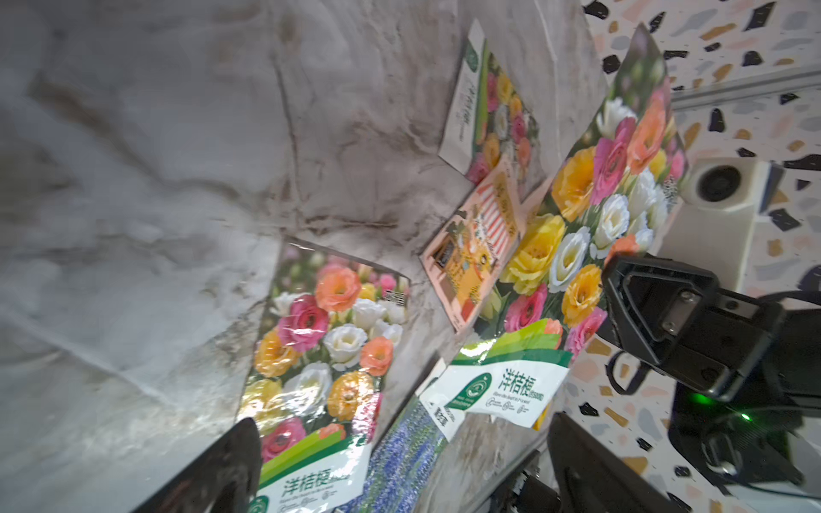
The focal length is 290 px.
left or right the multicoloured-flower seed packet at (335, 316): left
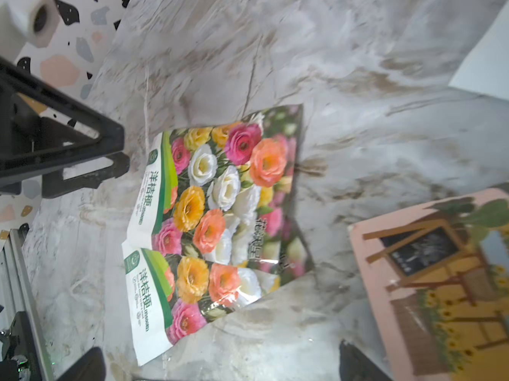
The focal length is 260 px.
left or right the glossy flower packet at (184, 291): left
